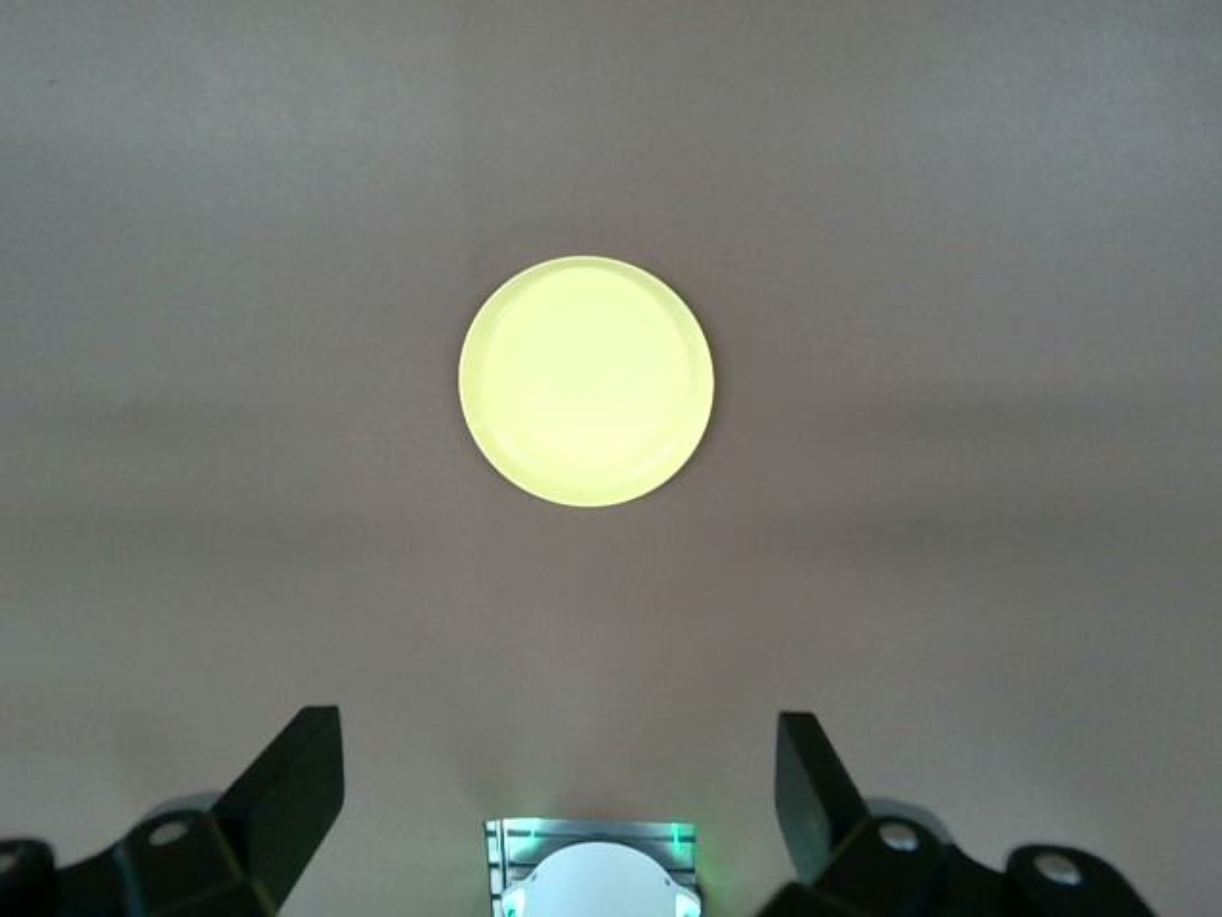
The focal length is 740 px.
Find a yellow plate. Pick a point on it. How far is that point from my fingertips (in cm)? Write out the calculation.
Where the fingertips would meet: at (567, 730), depth ~ 16.4 cm
Yellow plate: at (587, 363), depth ~ 54.8 cm
Forward = object depth - fingertip depth = 54.8 - 16.4 = 38.4 cm
Right of the fingertips ~ -1.0 cm
Down from the fingertips ~ -13.2 cm
Distance = sqrt(forward**2 + right**2 + down**2) = sqrt(38.4**2 + (-1.0)**2 + (-13.2)**2) = 40.6 cm
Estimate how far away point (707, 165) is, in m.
0.505
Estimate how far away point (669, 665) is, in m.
0.628
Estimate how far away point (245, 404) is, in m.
0.569
